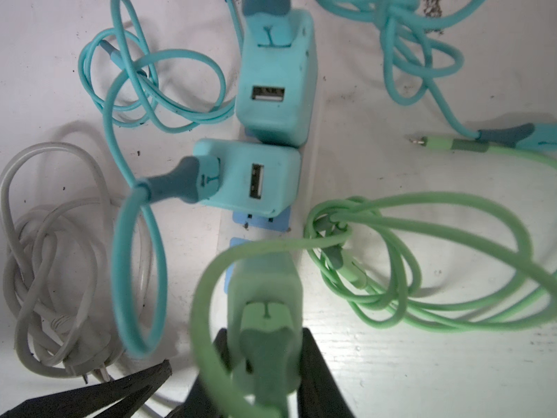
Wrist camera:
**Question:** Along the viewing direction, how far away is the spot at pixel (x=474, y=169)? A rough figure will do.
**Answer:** roughly 14 cm

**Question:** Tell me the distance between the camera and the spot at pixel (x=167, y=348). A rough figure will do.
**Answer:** roughly 18 cm

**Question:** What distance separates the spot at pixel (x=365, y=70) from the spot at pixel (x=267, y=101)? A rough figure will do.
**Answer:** roughly 9 cm

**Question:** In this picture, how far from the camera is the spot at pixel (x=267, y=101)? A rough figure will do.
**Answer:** roughly 9 cm

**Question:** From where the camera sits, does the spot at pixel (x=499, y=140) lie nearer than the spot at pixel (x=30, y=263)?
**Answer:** yes

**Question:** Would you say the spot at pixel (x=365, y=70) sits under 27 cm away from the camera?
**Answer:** yes

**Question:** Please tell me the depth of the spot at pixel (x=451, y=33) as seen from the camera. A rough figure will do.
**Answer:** roughly 14 cm

